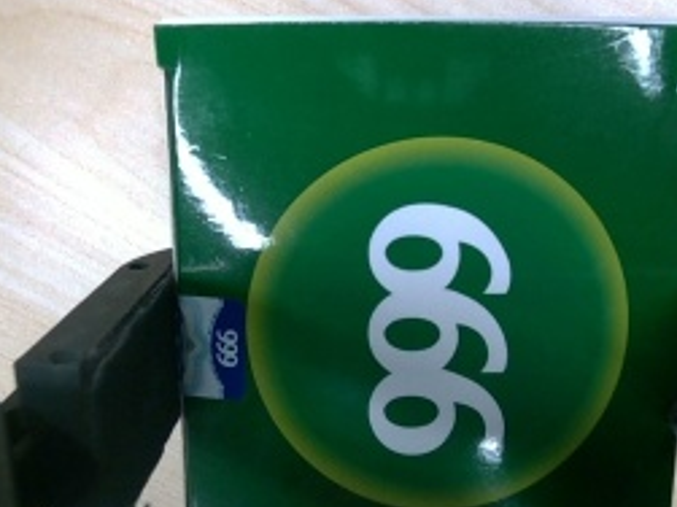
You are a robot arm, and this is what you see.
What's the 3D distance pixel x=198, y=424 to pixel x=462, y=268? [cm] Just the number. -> 4
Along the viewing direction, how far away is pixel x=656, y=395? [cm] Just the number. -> 8
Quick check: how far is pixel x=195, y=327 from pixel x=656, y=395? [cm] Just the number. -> 6
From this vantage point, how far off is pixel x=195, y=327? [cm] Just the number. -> 8
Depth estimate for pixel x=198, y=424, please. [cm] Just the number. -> 8
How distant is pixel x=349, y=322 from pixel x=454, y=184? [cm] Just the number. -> 2
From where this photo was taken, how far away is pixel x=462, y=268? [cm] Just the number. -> 8
